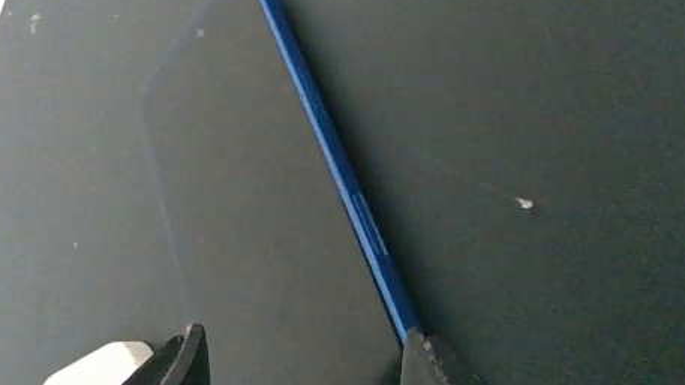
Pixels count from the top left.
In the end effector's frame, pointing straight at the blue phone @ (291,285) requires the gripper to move down.
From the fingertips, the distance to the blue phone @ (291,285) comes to 5.3 centimetres.
